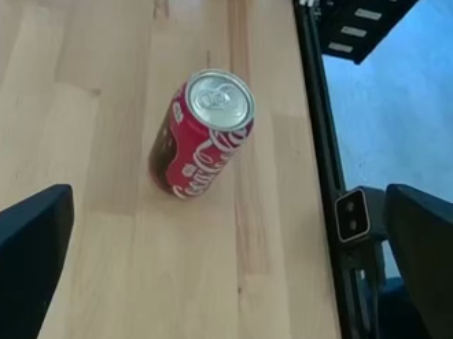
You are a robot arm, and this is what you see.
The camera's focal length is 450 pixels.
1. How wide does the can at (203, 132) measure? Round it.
Approximately 2 inches.
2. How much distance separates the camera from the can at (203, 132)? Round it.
It's about 13 inches away.
